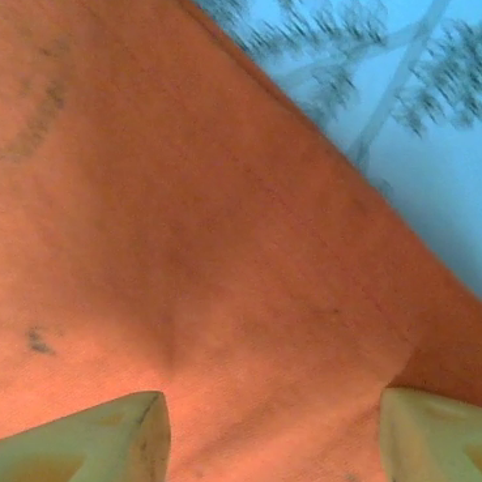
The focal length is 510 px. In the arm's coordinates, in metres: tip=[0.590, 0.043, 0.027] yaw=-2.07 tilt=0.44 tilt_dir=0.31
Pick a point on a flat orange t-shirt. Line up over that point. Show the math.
Flat orange t-shirt: pixel (136, 231)
Spot straight below the gripper: (284, 397)
Error right in the picture ≈ -0.030 m
Error up in the picture ≈ 0.032 m
Picture right, in the arm's axes = (cos(yaw), sin(yaw)) = (cos(-2.07), sin(-2.07)) = (-0.479, -0.878)
Picture up, in the arm's axes = (-sin(yaw), cos(yaw)) = (0.878, -0.479)
Move = error right · picture right + error up · picture up = -0.030 · (-0.479, -0.878) + 0.032 · (0.878, -0.479) = (0.042, 0.011) m
Target = tip + move = (0.590, 0.043) + (0.042, 0.011) = (0.632, 0.054) m
Distance to move = √(0.042² + 0.011²) = 0.043 m
Lined up already (within 0.02 m)? 0.043 ≥ 0.02, so no
